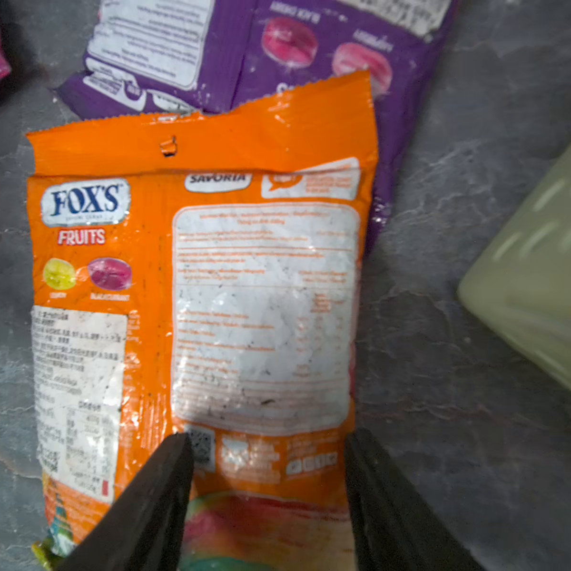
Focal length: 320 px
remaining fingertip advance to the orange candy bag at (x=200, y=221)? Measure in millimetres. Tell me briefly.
Approx. 37 millimetres.

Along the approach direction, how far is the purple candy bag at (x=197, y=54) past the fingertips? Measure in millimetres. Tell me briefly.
65 millimetres along the approach axis.

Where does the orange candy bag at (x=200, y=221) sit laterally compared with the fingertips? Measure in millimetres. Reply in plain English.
For the orange candy bag at (x=200, y=221): 23 millimetres to the left.

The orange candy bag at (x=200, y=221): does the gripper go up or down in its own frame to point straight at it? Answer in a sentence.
To aim directly at the orange candy bag at (x=200, y=221), the end effector must shift, in its own frame, up.

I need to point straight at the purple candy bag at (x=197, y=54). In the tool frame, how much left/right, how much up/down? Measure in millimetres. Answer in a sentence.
To line the gripper up with the purple candy bag at (x=197, y=54) in its own frame, it should move 25 millimetres to the left and 102 millimetres up.

